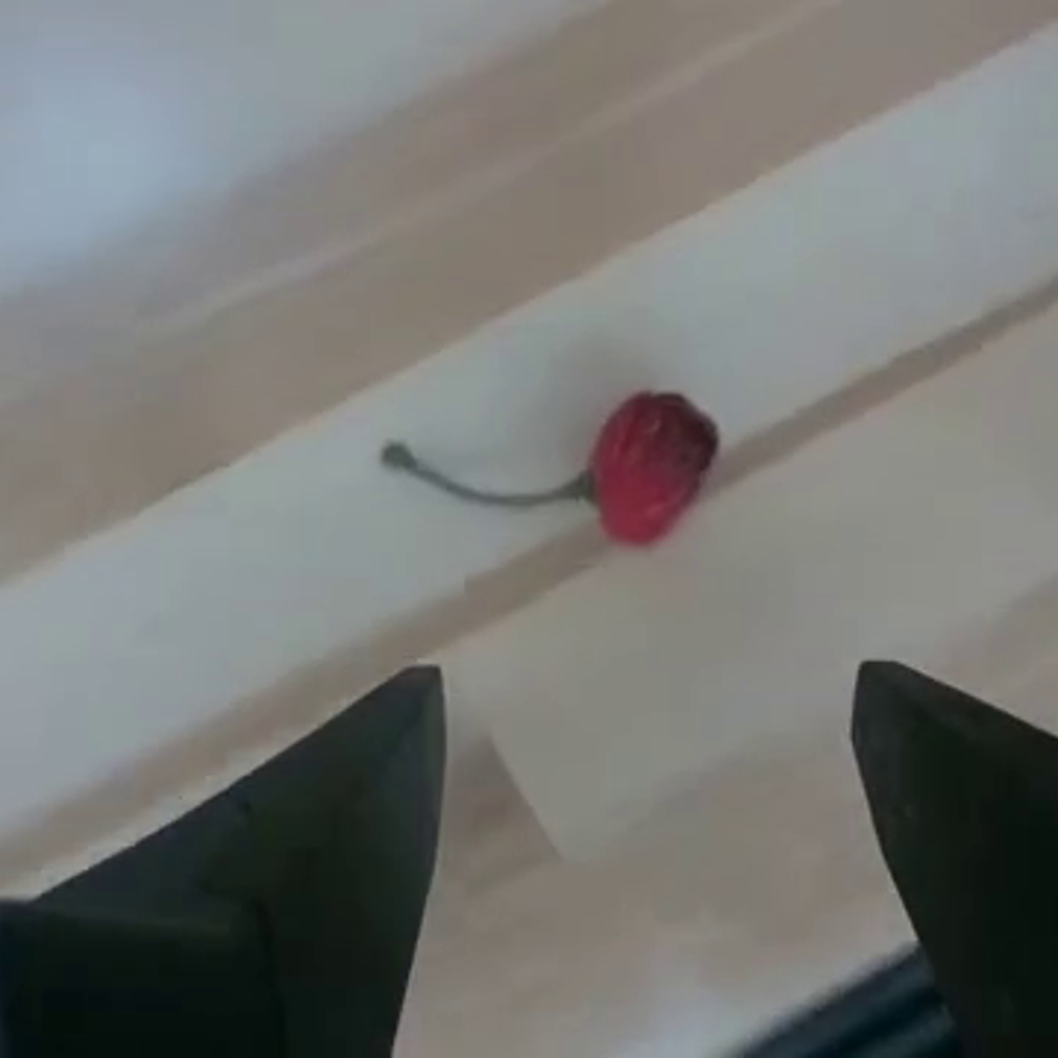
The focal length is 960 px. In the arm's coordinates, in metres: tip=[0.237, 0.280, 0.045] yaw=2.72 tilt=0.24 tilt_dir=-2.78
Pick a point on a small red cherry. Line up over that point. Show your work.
Small red cherry: at (645, 465)
Where the gripper would land: (567, 582)
Error right in the picture ≈ 0.009 m
Error up in the picture ≈ 0.022 m
Picture right, in the arm's axes = (cos(yaw), sin(yaw)) = (cos(2.72), sin(2.72)) = (-0.912, 0.409)
Picture up, in the arm's axes = (-sin(yaw), cos(yaw)) = (-0.409, -0.912)
Move = error right × picture right + error up × picture up = 0.009 × (-0.912, 0.409) + 0.022 × (-0.409, -0.912) = (-0.017, -0.016) m
Goal = tip + move = (0.237, 0.280) + (-0.017, -0.016) = (0.220, 0.264) m
Distance to move = √((-0.017)² + (-0.016)²) = 0.023 m
Lined up to begin with (within 0.02 m)? 0.023 ≥ 0.02, so no
